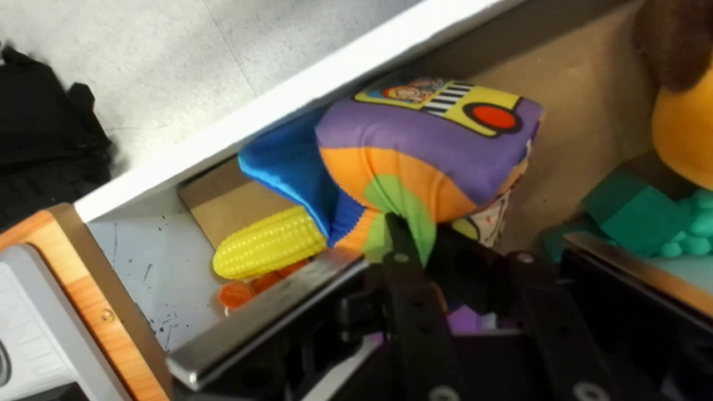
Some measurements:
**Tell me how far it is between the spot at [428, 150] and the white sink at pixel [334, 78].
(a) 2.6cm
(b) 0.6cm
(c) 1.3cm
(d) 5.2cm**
(d)

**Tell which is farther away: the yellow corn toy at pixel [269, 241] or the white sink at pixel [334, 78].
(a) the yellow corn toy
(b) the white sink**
(a)

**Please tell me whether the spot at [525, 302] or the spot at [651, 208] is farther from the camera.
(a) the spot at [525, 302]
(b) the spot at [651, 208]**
(b)

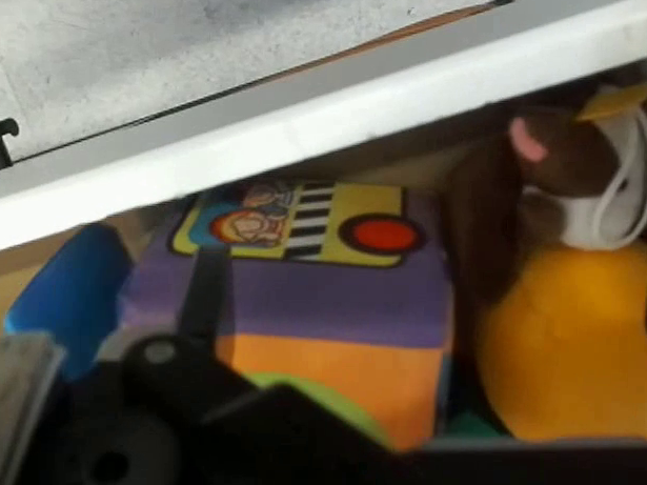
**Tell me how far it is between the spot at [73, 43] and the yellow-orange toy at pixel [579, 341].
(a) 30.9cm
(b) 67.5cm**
(b)

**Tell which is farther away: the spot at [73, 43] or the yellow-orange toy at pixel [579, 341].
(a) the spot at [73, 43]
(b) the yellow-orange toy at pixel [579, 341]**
(a)

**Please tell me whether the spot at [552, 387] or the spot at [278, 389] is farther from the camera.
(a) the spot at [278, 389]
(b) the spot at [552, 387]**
(b)

